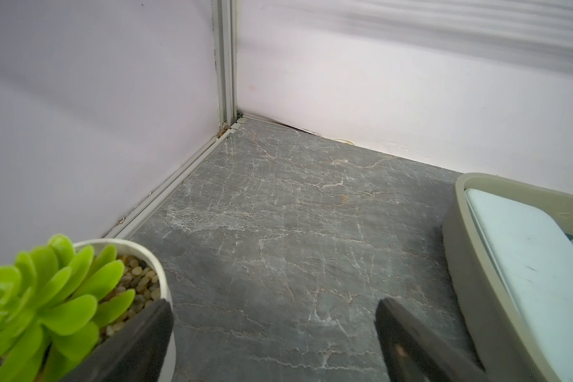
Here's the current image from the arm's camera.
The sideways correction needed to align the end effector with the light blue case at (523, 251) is 23.2 cm to the right.
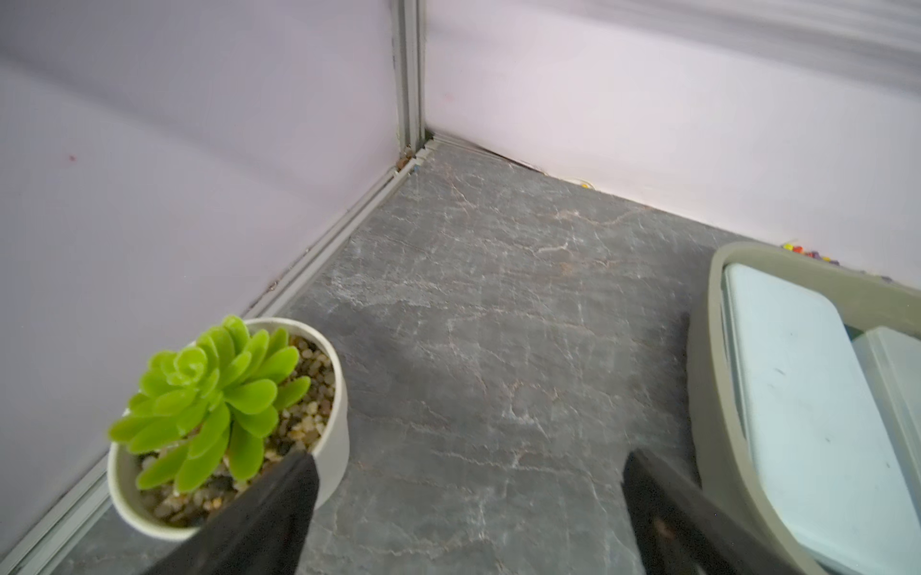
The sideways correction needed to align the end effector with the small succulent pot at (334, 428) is 6.0 cm to the left.
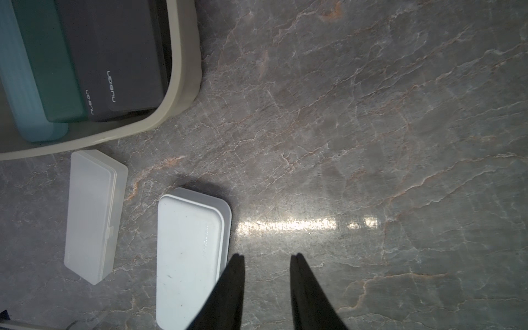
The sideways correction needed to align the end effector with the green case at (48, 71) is 26.0 cm to the left.
